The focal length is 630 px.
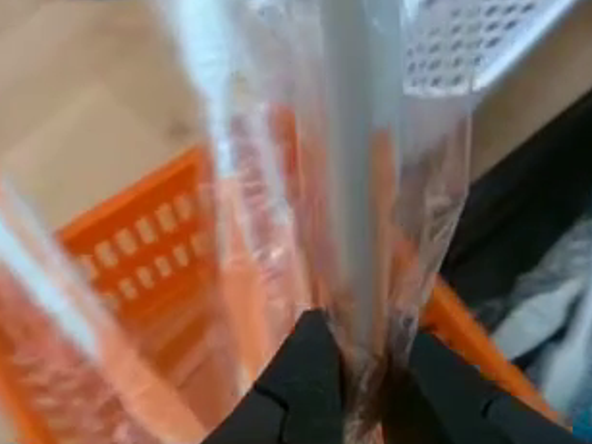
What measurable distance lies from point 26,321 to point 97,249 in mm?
29

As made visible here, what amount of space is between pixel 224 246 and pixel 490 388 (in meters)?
0.096

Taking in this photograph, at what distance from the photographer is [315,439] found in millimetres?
64

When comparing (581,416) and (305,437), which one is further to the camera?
(581,416)

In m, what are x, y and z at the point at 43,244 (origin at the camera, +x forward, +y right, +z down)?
(0.162, -0.066, 0.006)

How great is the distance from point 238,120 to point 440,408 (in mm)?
103

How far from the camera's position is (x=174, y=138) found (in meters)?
0.252

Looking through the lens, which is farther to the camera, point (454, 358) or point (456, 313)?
point (456, 313)

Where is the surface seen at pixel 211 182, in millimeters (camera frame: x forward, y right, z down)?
(161, -22, -10)

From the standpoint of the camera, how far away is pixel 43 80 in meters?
0.257

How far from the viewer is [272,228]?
161 mm

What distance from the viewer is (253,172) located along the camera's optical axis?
0.521ft

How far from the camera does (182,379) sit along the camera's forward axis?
0.690ft

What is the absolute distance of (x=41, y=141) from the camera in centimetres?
24.7

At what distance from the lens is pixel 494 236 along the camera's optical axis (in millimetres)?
223

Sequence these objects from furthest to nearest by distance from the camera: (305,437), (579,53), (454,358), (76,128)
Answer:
(579,53), (76,128), (454,358), (305,437)

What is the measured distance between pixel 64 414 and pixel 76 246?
0.045 m
